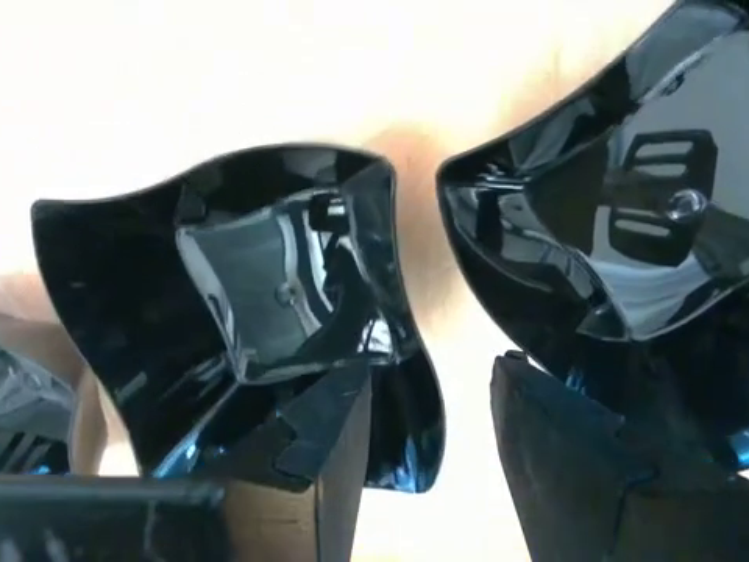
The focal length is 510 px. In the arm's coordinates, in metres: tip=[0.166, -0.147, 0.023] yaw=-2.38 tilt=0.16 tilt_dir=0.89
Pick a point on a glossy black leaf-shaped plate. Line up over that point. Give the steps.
Glossy black leaf-shaped plate: at (223, 275)
Spot straight below the gripper: (426, 299)
Error right in the image: about -0.053 m
Error up in the image: about 0.013 m
Image right, in the arm's axes = (cos(yaw), sin(yaw)) = (cos(-2.38), sin(-2.38)) = (-0.724, -0.690)
Image up, in the arm's axes = (-sin(yaw), cos(yaw)) = (0.690, -0.724)
Move = error right * image right + error up * image up = -0.053 * (-0.724, -0.690) + 0.013 * (0.690, -0.724) = (0.047, 0.027) m
New position = tip + move = (0.166, -0.147) + (0.047, 0.027) = (0.213, -0.120) m
Length of the move = sqrt(0.047^2 + 0.027^2) = 0.054 m
Lined up already (within 0.02 m)? 0.054 >= 0.02, so no
